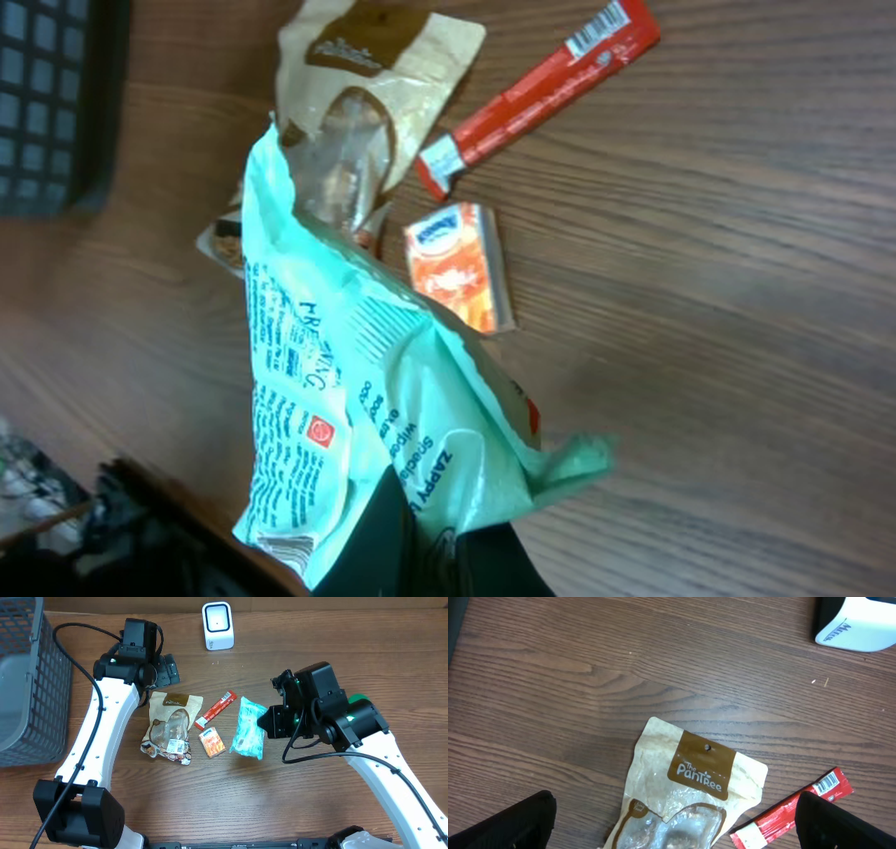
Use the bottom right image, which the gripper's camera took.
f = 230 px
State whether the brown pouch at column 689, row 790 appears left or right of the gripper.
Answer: right
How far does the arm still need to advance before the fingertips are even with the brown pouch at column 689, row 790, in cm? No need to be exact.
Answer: approximately 12 centimetres
